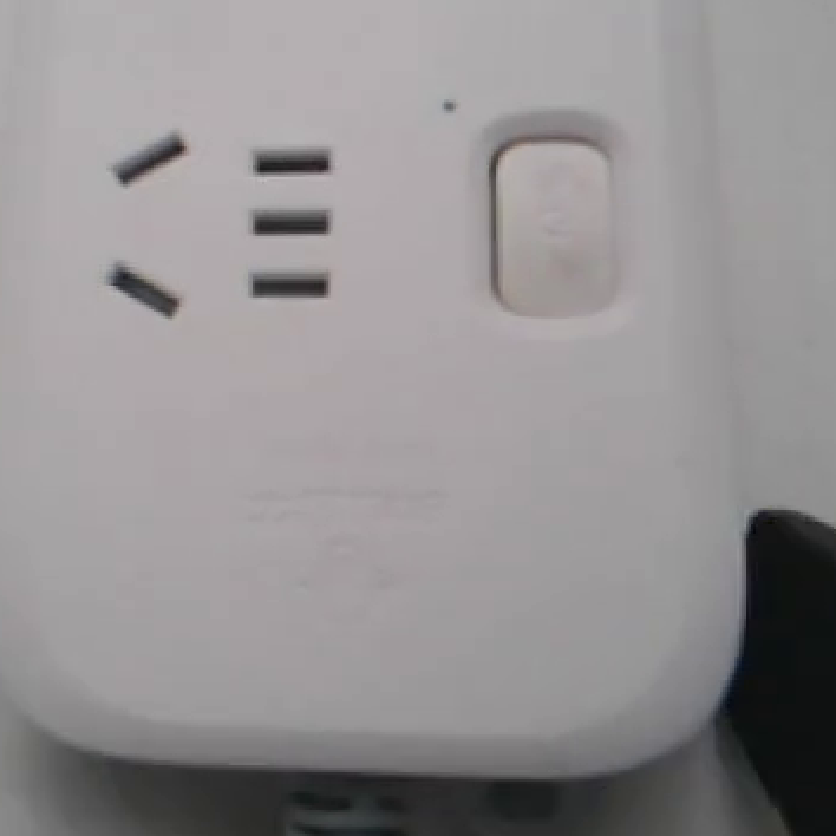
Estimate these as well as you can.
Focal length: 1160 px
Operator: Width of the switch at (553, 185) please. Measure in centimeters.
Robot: 1.1 centimetres
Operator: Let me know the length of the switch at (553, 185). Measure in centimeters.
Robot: 1.7 centimetres
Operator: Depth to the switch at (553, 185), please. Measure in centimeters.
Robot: 11.2 centimetres
